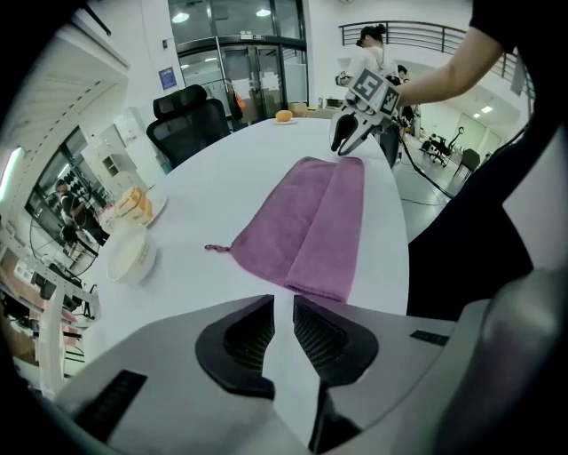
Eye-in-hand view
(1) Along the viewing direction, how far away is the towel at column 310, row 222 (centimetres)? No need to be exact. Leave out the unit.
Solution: 19
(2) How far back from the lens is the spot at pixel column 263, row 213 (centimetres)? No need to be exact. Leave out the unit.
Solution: 21
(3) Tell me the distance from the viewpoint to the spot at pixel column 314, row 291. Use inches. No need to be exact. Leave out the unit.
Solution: 5
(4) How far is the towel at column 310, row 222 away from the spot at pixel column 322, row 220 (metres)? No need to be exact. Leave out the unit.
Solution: 0.02
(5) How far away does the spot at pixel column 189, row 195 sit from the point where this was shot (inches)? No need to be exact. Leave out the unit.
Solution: 11
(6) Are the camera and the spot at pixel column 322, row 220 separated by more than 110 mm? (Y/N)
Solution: Y
